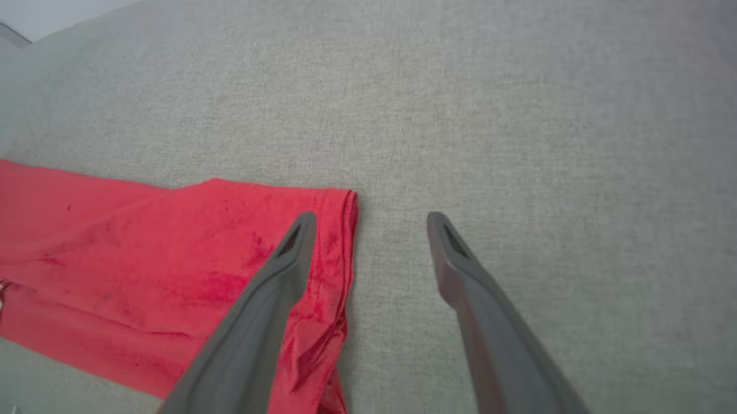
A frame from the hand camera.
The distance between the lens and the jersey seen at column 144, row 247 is 183 millimeters.
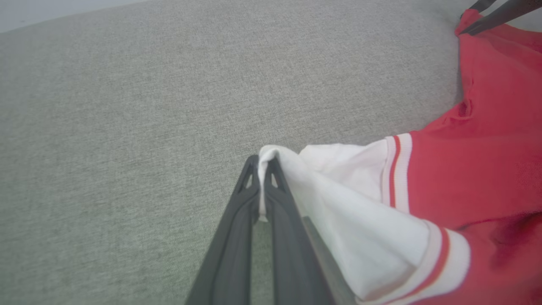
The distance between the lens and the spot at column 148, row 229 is 123 millimeters.
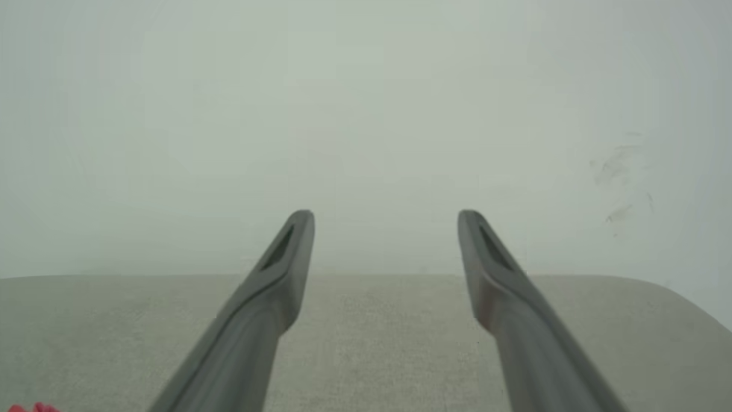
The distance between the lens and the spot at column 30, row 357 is 378 millimeters.
